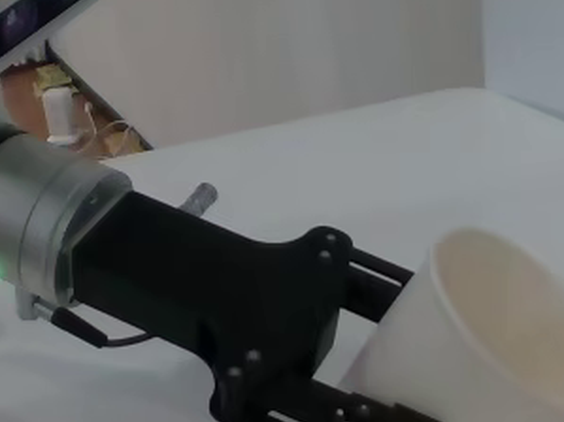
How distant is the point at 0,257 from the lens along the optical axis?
0.395 meters

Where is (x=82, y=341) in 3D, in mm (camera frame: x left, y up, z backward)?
(99, -65, -565)

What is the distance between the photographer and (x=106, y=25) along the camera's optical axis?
271.7 centimetres

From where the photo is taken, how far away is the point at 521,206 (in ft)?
2.212

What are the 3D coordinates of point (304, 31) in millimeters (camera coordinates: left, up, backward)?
(-31, 247, -1571)

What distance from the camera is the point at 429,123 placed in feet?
2.752

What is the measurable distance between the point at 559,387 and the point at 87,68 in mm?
2741

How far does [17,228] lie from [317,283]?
0.339 ft

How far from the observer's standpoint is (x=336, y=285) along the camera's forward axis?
15.35 inches

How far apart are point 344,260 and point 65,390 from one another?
0.188 m

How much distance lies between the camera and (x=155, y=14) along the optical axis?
227.9 centimetres

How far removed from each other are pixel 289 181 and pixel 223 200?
0.050 metres

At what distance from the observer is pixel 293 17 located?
1.598 metres

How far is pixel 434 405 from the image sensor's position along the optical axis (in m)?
0.368

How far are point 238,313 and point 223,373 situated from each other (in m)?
0.021

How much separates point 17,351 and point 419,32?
0.793 metres

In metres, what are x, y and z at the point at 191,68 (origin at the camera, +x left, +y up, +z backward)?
(0.169, 0.266, -2.140)

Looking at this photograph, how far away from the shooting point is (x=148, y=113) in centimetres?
254.8
